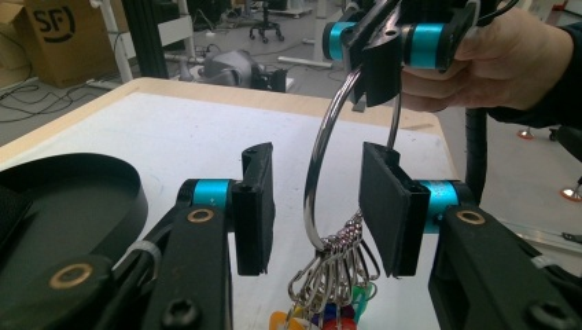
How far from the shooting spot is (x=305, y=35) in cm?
339.2

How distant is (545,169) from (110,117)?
183.6 cm

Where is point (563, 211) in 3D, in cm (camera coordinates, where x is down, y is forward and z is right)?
(19.1, 122.4, 112.8)

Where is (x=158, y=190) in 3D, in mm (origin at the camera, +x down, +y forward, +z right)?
(27, 309, -138)

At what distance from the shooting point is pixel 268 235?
0.095 metres

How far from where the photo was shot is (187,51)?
2.516 meters

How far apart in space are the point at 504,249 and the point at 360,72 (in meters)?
0.067

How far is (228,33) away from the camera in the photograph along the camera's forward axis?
10.956ft

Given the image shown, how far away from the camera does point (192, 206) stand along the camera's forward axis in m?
0.077

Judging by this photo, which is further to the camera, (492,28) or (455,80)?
(455,80)

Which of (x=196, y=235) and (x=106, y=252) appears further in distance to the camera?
(x=106, y=252)

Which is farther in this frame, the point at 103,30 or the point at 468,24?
the point at 103,30

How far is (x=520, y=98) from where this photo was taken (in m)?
0.214

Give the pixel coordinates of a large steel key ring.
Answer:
(323,147)

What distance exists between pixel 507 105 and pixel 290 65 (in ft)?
8.177

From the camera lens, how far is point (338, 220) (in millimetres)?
281

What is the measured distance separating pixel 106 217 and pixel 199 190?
0.241 m

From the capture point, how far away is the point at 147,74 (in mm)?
1230
